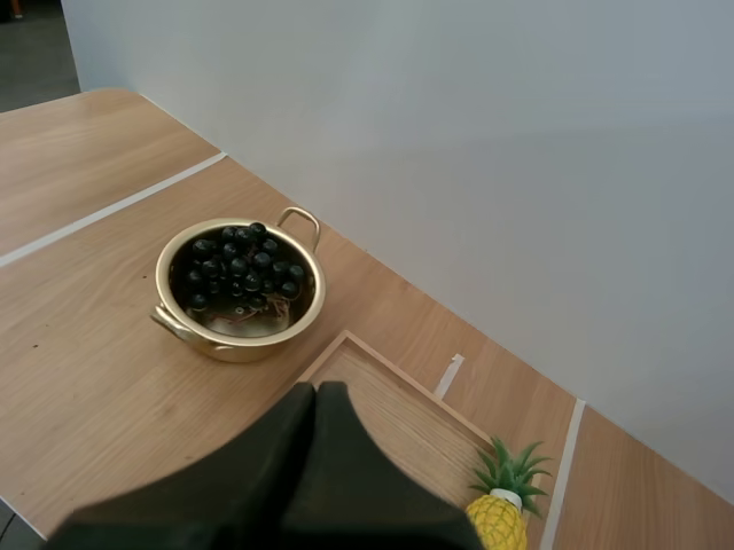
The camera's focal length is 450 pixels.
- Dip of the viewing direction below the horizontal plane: 45 deg
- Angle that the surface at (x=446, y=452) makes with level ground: 1 deg
